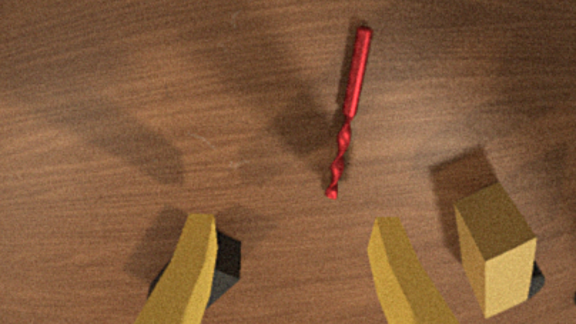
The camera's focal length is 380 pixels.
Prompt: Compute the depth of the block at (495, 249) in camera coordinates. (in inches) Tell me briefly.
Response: The range from the camera to the block at (495, 249) is 6.0 in.

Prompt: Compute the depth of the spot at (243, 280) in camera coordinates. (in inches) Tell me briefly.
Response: The range from the camera to the spot at (243, 280) is 8.1 in.

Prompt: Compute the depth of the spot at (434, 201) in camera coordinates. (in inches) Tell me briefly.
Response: The range from the camera to the spot at (434, 201) is 7.1 in.

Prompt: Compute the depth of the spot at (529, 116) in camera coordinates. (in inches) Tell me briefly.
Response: The range from the camera to the spot at (529, 116) is 6.0 in.

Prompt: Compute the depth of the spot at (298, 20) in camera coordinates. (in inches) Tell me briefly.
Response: The range from the camera to the spot at (298, 20) is 4.9 in.

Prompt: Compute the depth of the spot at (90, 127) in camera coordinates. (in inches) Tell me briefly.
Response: The range from the camera to the spot at (90, 127) is 5.6 in.

